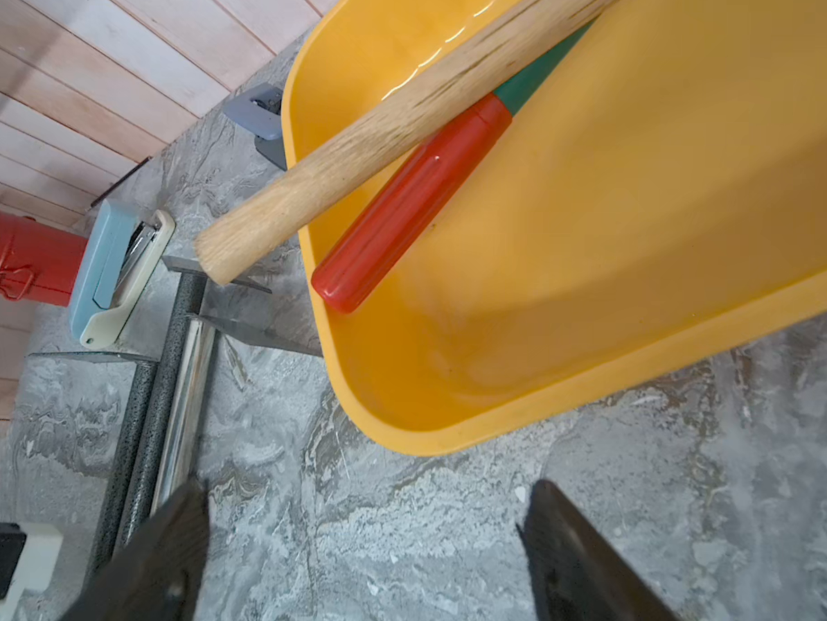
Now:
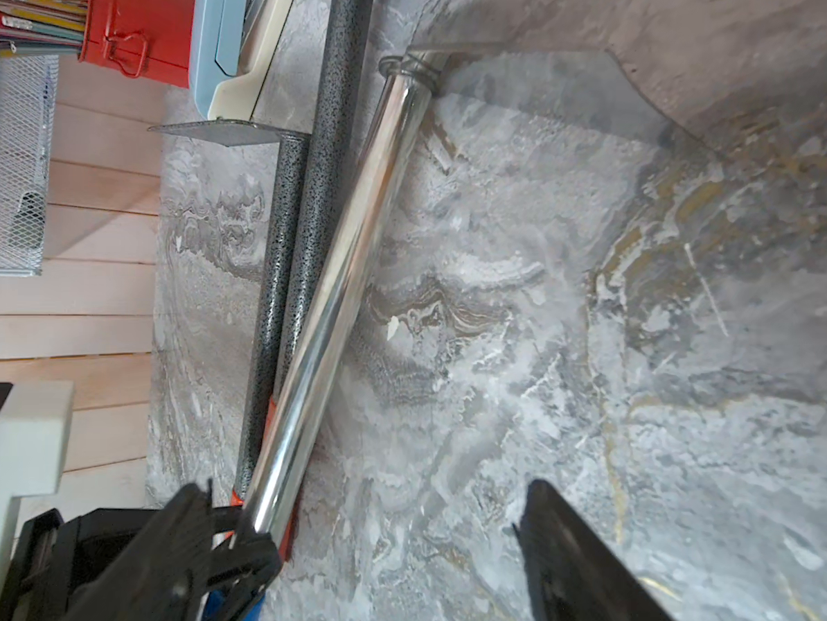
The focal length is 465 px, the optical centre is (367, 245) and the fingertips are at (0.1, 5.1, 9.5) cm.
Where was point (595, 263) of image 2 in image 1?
[305, 444]
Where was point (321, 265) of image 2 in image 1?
[158, 458]
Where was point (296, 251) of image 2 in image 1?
[140, 449]
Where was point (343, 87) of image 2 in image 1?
[183, 334]
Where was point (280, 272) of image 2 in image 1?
[126, 466]
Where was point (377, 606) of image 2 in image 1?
out of view
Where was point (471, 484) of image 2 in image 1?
[244, 608]
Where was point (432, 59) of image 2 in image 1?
[235, 322]
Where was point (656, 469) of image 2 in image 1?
[326, 561]
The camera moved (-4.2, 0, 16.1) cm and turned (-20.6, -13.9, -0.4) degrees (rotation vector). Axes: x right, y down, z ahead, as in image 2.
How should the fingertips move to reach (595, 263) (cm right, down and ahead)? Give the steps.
In image 1: (305, 444)
Lens distortion: small
Corrected for the turn = (305, 444) rotated by (20.6, 13.9, 0.4) degrees = (419, 265)
Parallax in x = 419 - 595 = -176 px
Pixels from centre = 419 - 367 = 52 px
Depth = (focal length · move right - pixels from centre · move ahead) / parallax = (465 · (-4.2) - 52 · 16.1) / (-176) = (-1953 - 837.2) / (-176) = -2790.2 / (-176) = 15.9 cm
Right of the camera = (x - centre x) · depth / focal length = (595 - 367) · 15.9 / 465 = 7.8 cm
Down from the camera = (y - centre y) · depth / focal length = (263 - 245) · 15.9 / 465 = 0.6 cm
Offset = (right, down, depth) - fingertips = (7.8, 0.6, 15.9) - (0.1, 5.1, 9.5) = (7.7, -4.5, 6.4) cm
Is that point where the fingertips would close? no
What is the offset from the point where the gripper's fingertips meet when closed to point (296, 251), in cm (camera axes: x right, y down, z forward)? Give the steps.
In image 1: (140, 449)
Lens distortion: small, but non-square pixels can throw off triangulation
Depth ≈ 26.5 cm
Right of the camera = (x - centre x) · depth / focal length = (296 - 367) · 26.5 / 465 = -4.0 cm
Down from the camera = (y - centre y) · depth / focal length = (251 - 245) · 26.5 / 465 = 0.3 cm
Offset = (right, down, depth) - fingertips = (-4.0, 0.3, 26.5) - (0.1, 5.1, 9.5) = (-4.1, -4.8, 17.0) cm
Is that point where the fingertips would close? no
